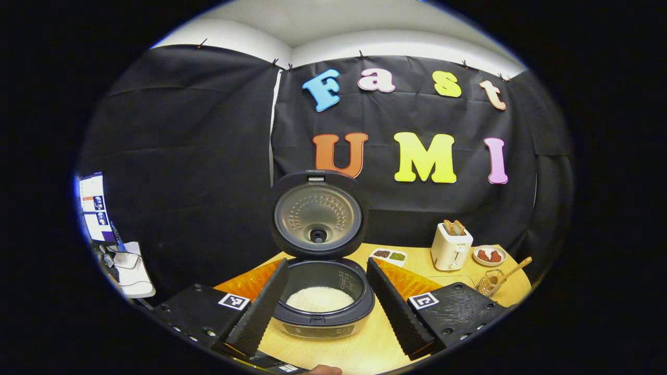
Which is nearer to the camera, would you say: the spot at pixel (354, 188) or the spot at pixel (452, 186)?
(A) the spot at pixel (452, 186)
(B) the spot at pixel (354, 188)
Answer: B
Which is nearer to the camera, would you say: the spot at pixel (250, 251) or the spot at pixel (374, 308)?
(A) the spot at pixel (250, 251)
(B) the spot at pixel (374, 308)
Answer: B
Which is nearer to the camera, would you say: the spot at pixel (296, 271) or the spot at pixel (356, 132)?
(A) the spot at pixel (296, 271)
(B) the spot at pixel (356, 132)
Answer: A
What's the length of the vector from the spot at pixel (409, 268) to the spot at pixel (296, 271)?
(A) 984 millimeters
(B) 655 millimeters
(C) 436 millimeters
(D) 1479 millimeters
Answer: C
